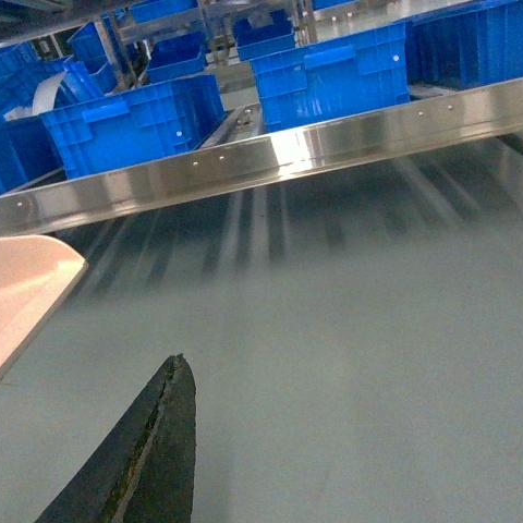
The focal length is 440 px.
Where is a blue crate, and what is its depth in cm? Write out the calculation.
Position in the image: (348, 75)
Opposite edges: (259, 95), (405, 61)
Span in the image = sqrt((405 - 259)**2 + (95 - 61)**2) = 150 px
Physical span ~ 31.9 cm
Distance from the camera = focal length * physical span / span in the image = 440 * 31.9 / 150 = 93.6 cm
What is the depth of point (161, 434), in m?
0.08
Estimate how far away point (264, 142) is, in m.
0.92
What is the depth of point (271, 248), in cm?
126.5
